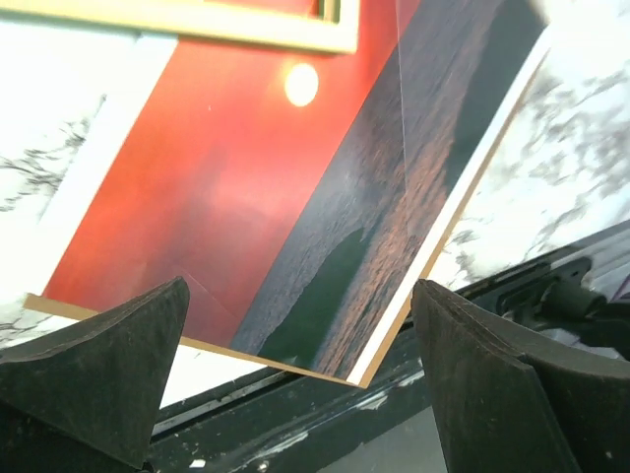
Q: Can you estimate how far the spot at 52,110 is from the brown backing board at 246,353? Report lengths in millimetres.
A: ~211 millimetres
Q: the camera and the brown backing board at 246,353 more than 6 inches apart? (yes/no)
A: Yes.
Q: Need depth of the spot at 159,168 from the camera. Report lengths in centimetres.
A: Maybe 24.0 centimetres.
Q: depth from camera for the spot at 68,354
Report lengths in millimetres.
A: I'd say 80 millimetres.
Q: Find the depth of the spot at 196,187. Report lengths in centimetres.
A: Its depth is about 25.5 centimetres.
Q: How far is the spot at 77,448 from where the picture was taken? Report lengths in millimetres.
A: Its depth is about 80 millimetres.
